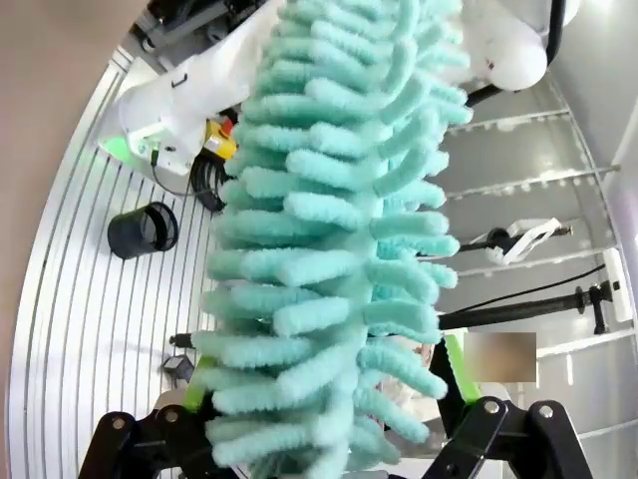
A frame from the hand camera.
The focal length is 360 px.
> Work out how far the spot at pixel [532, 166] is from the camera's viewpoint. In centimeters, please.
196.2 cm
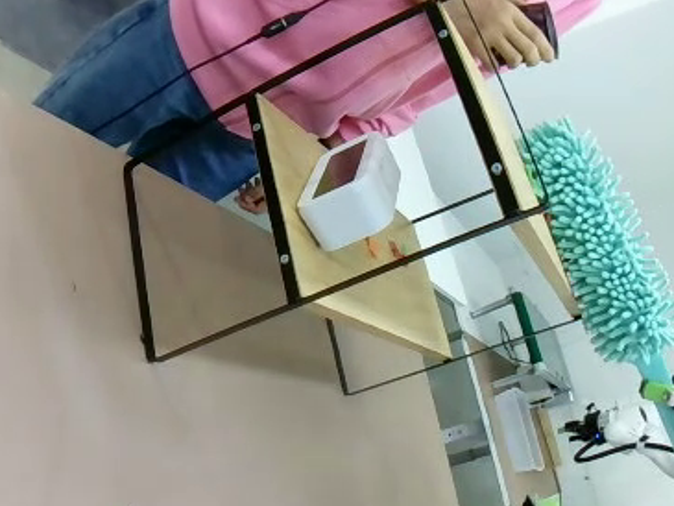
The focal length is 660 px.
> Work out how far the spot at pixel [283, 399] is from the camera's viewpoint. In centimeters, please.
73.7 cm
